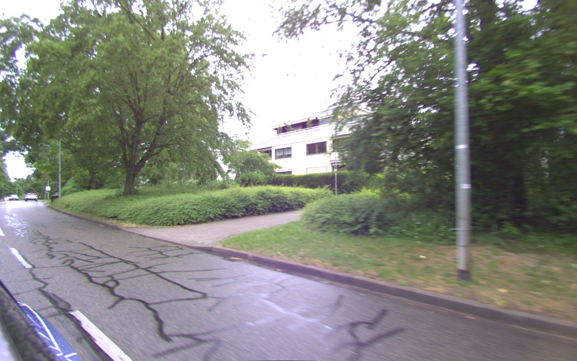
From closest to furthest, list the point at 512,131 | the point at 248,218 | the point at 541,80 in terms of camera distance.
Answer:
the point at 541,80
the point at 512,131
the point at 248,218

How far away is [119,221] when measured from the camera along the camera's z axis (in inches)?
531

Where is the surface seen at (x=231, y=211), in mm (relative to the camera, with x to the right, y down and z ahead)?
(-2447, 1468, 14007)

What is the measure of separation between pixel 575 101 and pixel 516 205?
220 centimetres

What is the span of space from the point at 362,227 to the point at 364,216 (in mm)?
351

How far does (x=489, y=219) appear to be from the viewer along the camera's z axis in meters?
6.38

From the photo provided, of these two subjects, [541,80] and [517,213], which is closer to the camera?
[541,80]

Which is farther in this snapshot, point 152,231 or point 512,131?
point 152,231

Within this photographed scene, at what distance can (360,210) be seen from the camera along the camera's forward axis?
315 inches

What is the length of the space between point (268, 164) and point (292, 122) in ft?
50.9

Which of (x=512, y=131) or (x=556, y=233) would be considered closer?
(x=512, y=131)

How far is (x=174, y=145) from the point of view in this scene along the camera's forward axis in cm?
1838

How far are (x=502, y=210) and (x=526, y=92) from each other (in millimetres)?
2589

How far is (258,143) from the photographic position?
40320 millimetres

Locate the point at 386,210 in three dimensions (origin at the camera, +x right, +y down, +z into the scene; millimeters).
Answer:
(2501, 745, 7346)

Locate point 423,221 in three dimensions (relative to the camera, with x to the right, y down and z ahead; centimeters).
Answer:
(327, 95, 703)

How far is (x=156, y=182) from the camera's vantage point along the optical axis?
27.2m

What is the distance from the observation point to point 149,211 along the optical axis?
41.6ft

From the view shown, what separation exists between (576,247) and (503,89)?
307 cm

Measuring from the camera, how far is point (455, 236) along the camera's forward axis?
21.0ft

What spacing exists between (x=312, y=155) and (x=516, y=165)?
28.0 metres

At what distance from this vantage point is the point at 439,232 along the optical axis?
669 centimetres

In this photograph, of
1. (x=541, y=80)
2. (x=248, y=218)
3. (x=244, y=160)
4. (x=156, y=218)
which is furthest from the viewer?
(x=244, y=160)
